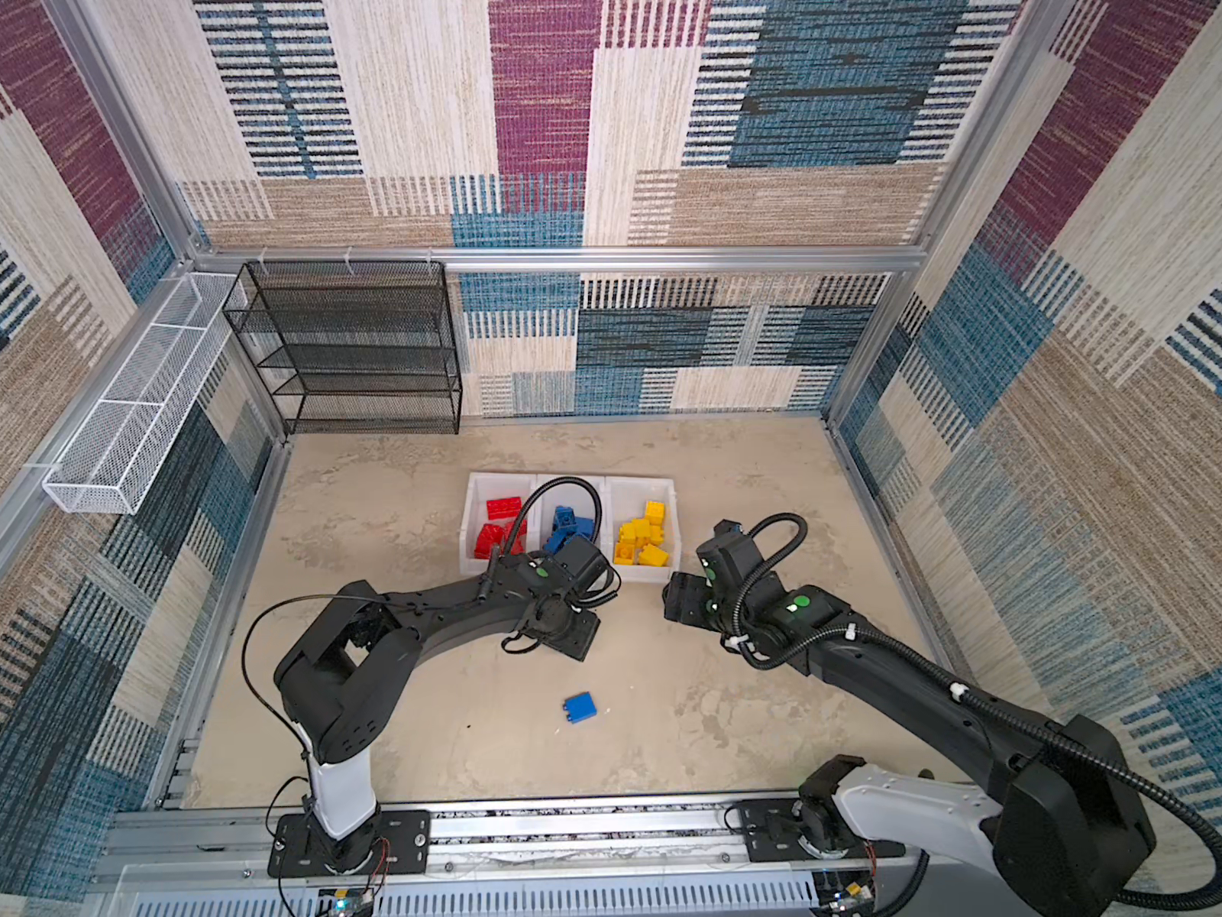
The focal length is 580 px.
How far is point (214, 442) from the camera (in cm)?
103.3
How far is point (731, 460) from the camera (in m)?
1.154
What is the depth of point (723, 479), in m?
1.134
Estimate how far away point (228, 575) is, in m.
1.061
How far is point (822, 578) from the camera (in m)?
0.991
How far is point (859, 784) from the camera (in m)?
0.630
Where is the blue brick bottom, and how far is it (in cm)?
(578, 708), 85.2 cm
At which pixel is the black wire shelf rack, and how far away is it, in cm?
(341, 347), 111.8 cm
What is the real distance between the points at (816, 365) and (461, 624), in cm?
96.5
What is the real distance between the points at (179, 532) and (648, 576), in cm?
75.8
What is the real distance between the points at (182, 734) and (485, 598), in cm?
65.4
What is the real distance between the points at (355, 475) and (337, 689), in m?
0.718
